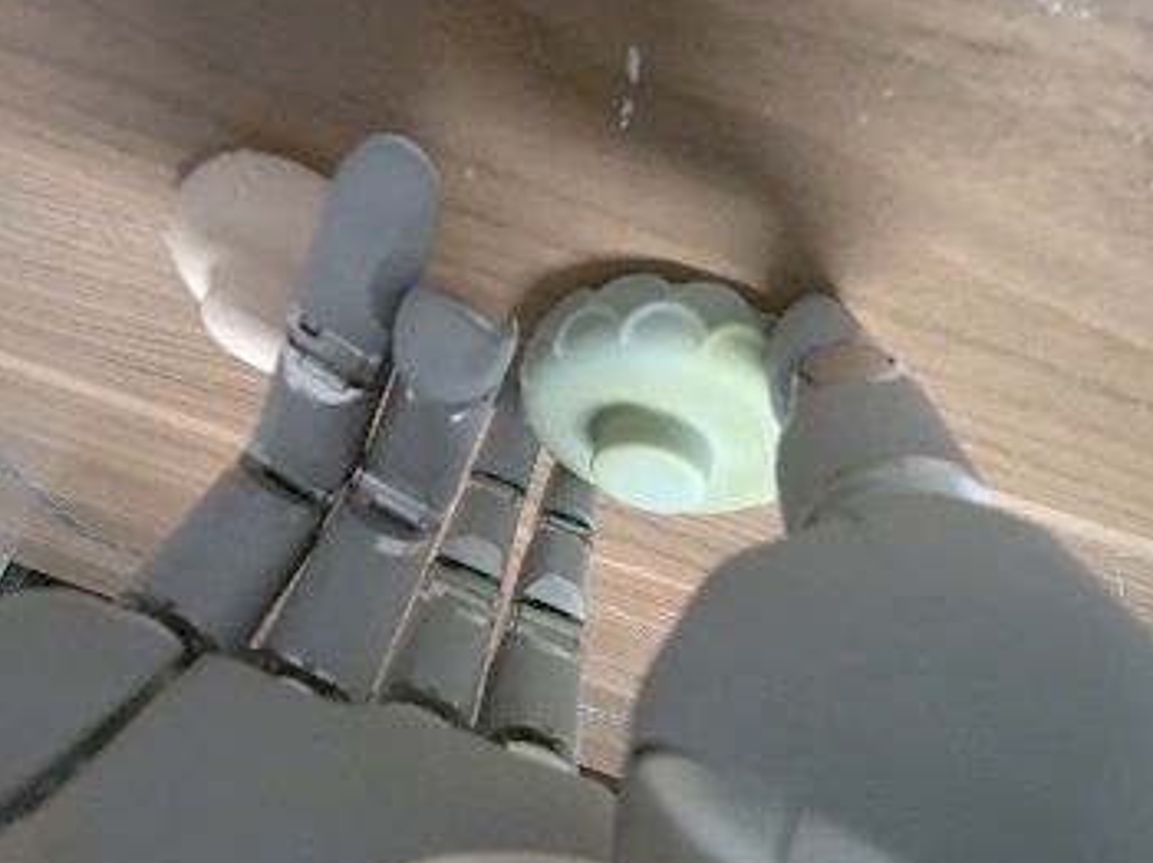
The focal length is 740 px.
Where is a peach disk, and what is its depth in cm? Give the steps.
Location: (242, 232)
Opposite edges: (206, 328), (264, 153)
Span in the image = √((264 - 206)² + (328 - 153)²) = 184 px
Physical span ≈ 3.5 cm
Distance = focal length × physical span / span in the image = 740 × 3.5 / 184 = 14.1 cm
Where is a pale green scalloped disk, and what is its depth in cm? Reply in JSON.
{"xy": [647, 396], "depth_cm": 13.3}
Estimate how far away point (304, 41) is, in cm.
12.1
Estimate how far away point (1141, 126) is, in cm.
9.3
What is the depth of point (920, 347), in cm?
13.6
